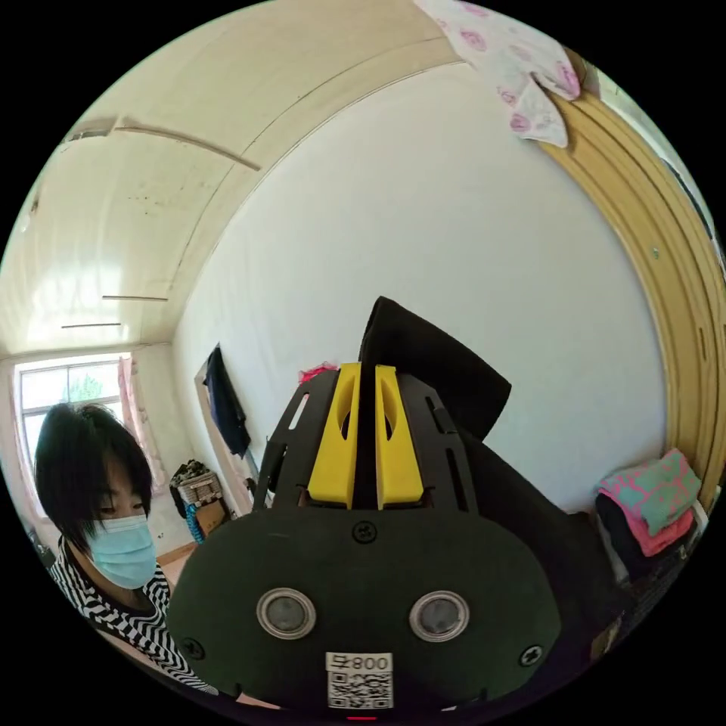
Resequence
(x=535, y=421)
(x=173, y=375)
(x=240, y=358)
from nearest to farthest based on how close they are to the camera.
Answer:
(x=535, y=421) → (x=240, y=358) → (x=173, y=375)

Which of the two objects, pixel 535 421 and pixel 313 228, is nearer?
pixel 535 421

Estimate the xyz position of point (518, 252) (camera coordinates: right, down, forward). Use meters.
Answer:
(0.576, -0.434, 0.586)

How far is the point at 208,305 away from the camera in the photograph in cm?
201.5

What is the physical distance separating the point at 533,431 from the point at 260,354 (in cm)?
166.3

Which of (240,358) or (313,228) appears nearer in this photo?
(313,228)

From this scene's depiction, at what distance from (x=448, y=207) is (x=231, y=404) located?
216.3 centimetres

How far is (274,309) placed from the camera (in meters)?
1.33

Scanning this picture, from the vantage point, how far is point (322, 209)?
1045mm

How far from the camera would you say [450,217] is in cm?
70.3

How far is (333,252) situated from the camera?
1.03m

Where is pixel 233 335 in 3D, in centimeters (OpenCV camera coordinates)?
(-117.7, -30.6, 168.1)

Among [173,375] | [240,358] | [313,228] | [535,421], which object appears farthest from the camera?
[173,375]

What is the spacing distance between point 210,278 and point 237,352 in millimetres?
1190

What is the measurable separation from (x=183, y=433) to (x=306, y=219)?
417.5 centimetres

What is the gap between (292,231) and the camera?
1190mm

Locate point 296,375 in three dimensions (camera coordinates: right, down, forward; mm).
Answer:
(-420, 38, 1270)

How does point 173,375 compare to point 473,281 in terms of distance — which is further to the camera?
point 173,375

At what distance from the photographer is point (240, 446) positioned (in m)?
1.79

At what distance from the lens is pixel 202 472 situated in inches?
101.05

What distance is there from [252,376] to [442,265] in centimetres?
151.6

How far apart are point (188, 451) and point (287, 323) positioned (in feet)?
12.14

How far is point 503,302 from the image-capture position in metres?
0.65
